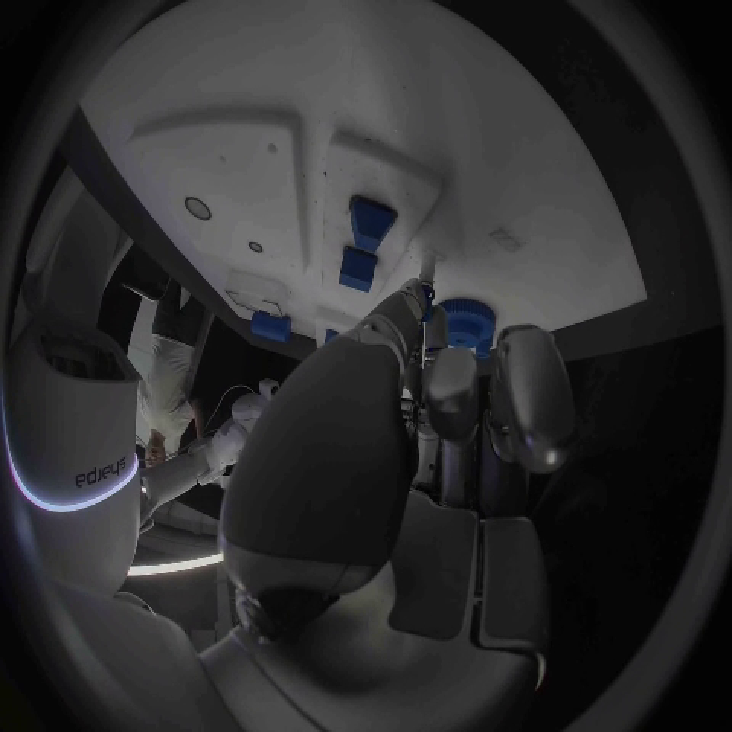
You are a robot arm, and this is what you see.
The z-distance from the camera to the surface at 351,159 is 7.0 centimetres.
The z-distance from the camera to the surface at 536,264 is 9.8 centimetres.
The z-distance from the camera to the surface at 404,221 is 9.6 centimetres.
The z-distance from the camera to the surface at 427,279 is 12.5 centimetres.
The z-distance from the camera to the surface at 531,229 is 8.0 centimetres.
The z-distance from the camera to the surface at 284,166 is 7.5 centimetres.
